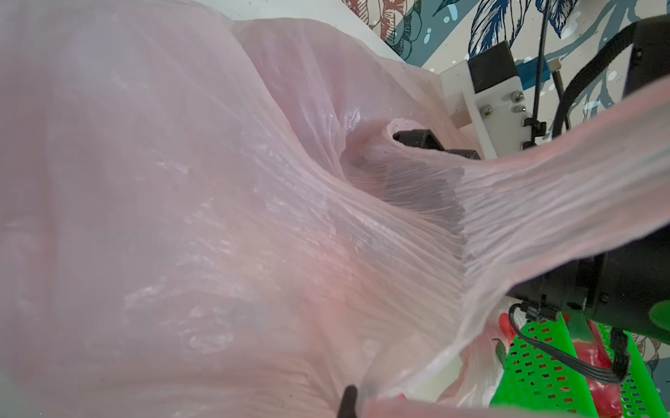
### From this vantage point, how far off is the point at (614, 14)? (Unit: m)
I'd estimate 0.529 m.

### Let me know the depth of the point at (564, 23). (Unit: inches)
Roughly 21.5 in.

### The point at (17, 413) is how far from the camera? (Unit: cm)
Approximately 12.2 cm.

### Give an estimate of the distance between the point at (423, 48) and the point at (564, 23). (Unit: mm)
roughly 255 mm

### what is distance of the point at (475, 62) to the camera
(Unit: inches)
The camera is 7.3 in from the point at (475, 62).

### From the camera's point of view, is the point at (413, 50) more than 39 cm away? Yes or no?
yes

